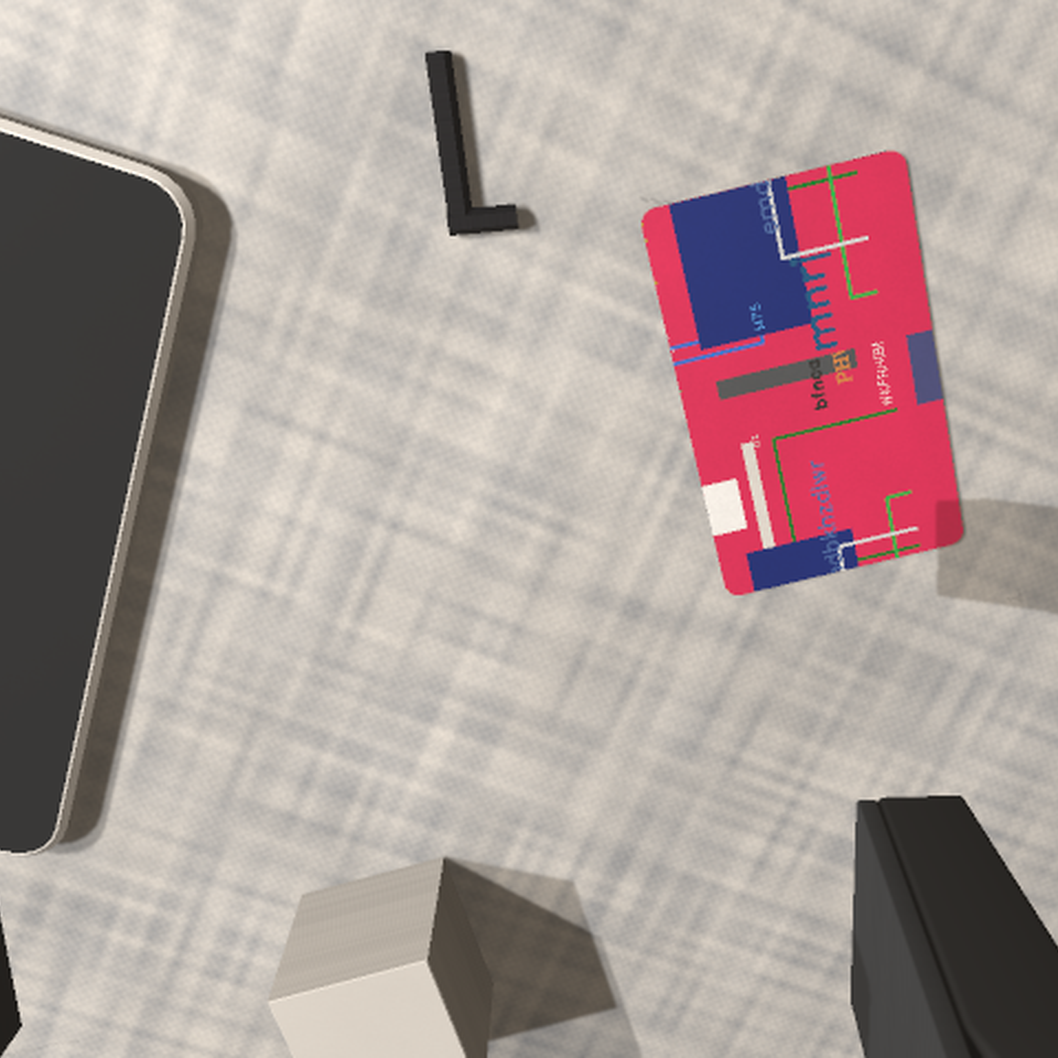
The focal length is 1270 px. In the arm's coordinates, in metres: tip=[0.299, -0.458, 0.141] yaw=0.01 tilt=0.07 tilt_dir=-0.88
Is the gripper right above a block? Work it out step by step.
Block: pixel (384, 970)
Going straight down, the gripper lands at: (511, 423)
Gap right in the picture ≈ -0.031 m
Gap up in the picture ≈ -0.108 m
Picture right, in the arm's axes = (cos(yaw), sin(yaw)) = (cos(0.01), sin(0.01)) = (1.000, 0.010)
Picture up, in the arm's axes = (-sin(yaw), cos(yaw)) = (-0.010, 1.000)
Move = gap right × picture right + gap up × picture up = -0.031 × (1.000, 0.010) + (-0.108) × (-0.010, 1.000) = (-0.030, -0.108) m
Goal = tip + move = (0.299, -0.458) + (-0.030, -0.108) = (0.269, -0.566) m
Distance to move = √((-0.030)² + (-0.108)²) = 0.112 m
Lined up (within 0.02 m)? 0.112 ≥ 0.02, so no
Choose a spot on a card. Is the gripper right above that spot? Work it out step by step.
Card: pixel (807, 371)
Going straight down, the gripper lands at: (511, 423)
Gap right in the picture ≈ 0.062 m
Gap up in the picture ≈ 0.009 m
Picture right, in the arm's axes = (cos(yaw), sin(yaw)) = (cos(0.01), sin(0.01)) = (1.000, 0.010)
Picture up, in the arm's axes = (-sin(yaw), cos(yaw)) = (-0.010, 1.000)
Move = gap right × picture right + gap up × picture up = 0.062 × (1.000, 0.010) + 0.009 × (-0.010, 1.000) = (0.062, 0.010) m
Goal = tip + move = (0.299, -0.458) + (0.062, 0.010) = (0.361, -0.448) m
Distance to move = √(0.062² + 0.010²) = 0.063 m
Lined up (within 0.02 m)? 0.063 ≥ 0.02, so no
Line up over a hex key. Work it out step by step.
Hex key: pixel (455, 157)
Going straight down, the gripper lands at: (511, 423)
Gap right in the picture ≈ -0.007 m
Gap up in the picture ≈ 0.054 m
Picture right, in the arm's axes = (cos(yaw), sin(yaw)) = (cos(0.01), sin(0.01)) = (1.000, 0.010)
Picture up, in the arm's axes = (-sin(yaw), cos(yaw)) = (-0.010, 1.000)
Move = gap right × picture right + gap up × picture up = -0.007 × (1.000, 0.010) + 0.054 × (-0.010, 1.000) = (-0.008, 0.054) m
Goal = tip + move = (0.299, -0.458) + (-0.008, 0.054) = (0.291, -0.404) m
Distance to move = √((-0.008)² + 0.054²) = 0.055 m
Lined up before the move (within 0.02 m)? 0.055 ≥ 0.02, so no
